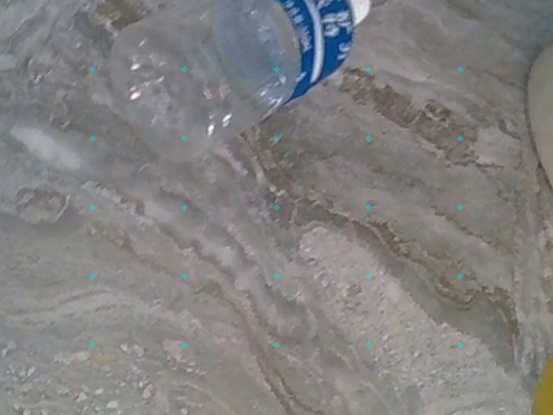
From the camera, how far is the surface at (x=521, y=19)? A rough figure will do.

533 millimeters.

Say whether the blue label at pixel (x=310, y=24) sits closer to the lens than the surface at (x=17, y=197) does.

No.

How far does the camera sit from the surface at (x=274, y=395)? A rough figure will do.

286 millimeters.

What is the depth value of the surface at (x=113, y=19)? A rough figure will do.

299 millimeters.

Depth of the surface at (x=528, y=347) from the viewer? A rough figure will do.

396 millimeters.

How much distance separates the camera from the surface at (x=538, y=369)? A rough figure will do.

394 millimeters.

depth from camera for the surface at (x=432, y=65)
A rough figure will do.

438 millimeters.

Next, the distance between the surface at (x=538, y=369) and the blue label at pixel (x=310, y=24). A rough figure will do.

259 millimeters.

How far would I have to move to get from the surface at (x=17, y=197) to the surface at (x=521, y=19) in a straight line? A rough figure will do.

458 millimeters.

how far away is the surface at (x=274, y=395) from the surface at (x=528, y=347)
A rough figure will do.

192 millimeters.

